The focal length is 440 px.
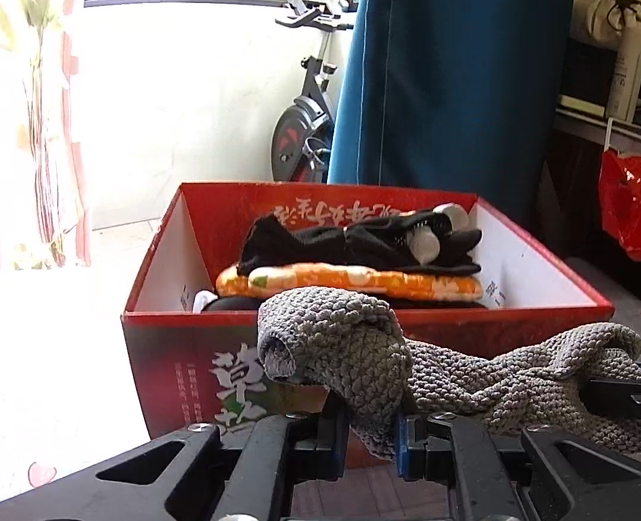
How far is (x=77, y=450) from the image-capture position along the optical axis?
26.6 cm

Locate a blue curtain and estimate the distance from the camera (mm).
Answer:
(453,37), 476 mm

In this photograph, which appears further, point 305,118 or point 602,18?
point 305,118

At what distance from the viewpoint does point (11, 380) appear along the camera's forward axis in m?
0.316

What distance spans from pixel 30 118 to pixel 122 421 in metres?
0.618

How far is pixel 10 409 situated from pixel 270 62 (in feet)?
6.471

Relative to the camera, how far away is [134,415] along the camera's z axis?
30.7 centimetres

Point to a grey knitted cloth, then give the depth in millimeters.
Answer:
(495, 382), 162 millimeters

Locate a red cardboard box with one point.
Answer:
(174, 358)

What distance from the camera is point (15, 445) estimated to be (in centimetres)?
25.6

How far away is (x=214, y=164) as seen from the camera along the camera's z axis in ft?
6.739

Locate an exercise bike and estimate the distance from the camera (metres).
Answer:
(305,126), 1.709 metres

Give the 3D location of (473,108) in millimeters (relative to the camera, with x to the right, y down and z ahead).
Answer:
(188, -194, 514)

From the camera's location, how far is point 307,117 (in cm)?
168.5

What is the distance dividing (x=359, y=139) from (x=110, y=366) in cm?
37.5

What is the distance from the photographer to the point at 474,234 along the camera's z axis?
12.60 inches

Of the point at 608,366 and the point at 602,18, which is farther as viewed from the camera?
the point at 602,18

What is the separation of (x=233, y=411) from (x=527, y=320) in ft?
0.586

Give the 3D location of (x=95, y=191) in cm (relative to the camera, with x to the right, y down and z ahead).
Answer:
(-102.3, -32.0, 181.8)

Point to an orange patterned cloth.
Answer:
(352, 281)

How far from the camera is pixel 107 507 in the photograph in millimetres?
59

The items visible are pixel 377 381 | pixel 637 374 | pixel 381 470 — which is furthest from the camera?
pixel 381 470
